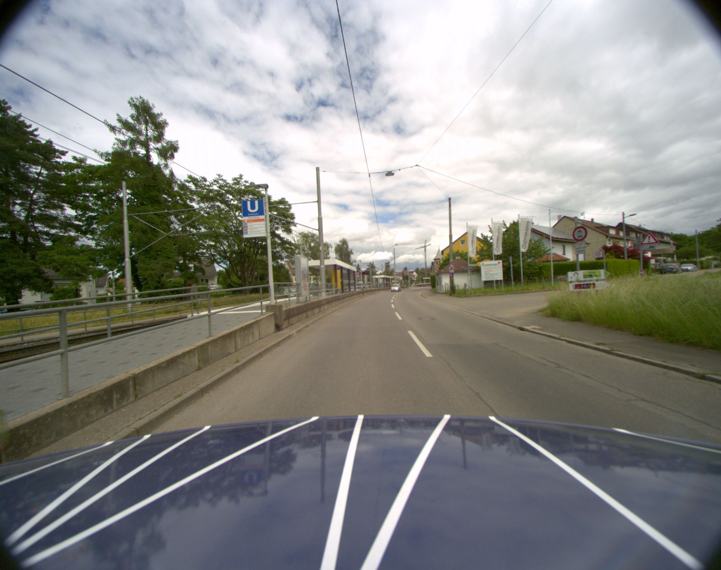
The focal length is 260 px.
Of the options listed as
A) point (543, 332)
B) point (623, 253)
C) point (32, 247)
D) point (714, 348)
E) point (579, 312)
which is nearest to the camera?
point (714, 348)

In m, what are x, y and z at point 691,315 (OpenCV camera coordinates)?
(7.55, 0.69, 5.79)

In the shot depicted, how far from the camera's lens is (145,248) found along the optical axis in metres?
21.5

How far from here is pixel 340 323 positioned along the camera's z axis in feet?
37.3

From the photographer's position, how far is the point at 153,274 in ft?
68.1

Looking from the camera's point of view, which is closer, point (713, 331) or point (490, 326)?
point (713, 331)

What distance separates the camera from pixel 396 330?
907 centimetres

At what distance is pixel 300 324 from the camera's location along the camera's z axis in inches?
408

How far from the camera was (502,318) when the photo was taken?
36.2 feet

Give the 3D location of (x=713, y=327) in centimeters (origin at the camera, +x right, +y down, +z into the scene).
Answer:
(712, 86, 511)

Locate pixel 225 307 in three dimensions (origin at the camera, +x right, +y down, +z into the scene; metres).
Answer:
(-12.80, 2.15, 24.19)

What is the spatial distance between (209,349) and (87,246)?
91.2ft

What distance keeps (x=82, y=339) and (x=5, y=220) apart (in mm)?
19802

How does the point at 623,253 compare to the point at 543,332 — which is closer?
the point at 543,332

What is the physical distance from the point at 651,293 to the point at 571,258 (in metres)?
32.3

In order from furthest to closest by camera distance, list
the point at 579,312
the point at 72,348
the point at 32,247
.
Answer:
the point at 32,247 → the point at 72,348 → the point at 579,312

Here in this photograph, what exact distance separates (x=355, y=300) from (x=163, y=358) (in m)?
21.2

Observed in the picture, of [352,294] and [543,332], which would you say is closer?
[543,332]

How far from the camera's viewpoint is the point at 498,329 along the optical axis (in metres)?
8.99

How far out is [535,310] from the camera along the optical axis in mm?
12542

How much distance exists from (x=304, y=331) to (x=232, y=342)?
3.80 meters

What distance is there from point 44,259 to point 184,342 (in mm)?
27417

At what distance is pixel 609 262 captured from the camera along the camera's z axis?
2713cm
